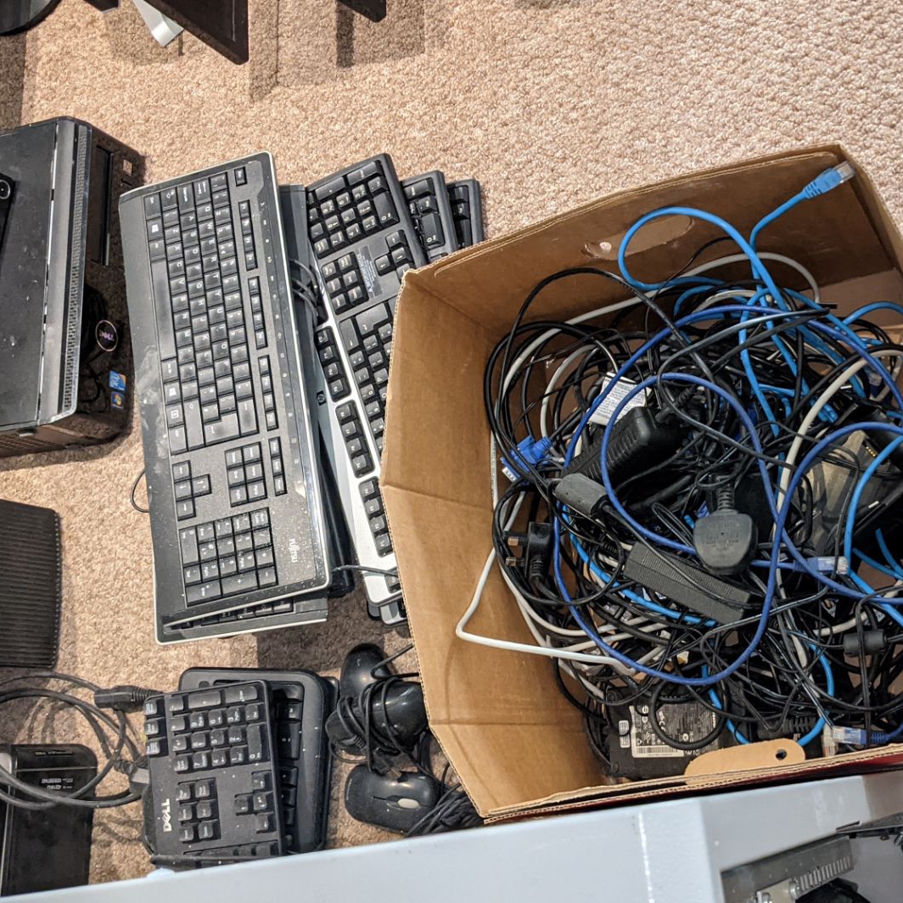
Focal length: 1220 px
As far as I can tell, the cardboard box near 455,468 is 1.0 meters from the camera.
As far as I can tell, the fujitsu keyboard near 223,398 is 1.2 meters from the camera.
As far as I can tell, the tangled cable pile near 745,502 is 1.0 meters from the camera.
As far as I can tell, the spot at 276,493 is 1.2 meters from the camera.
As far as I can tell, the spot at 161,404 is 1.3 meters from the camera.
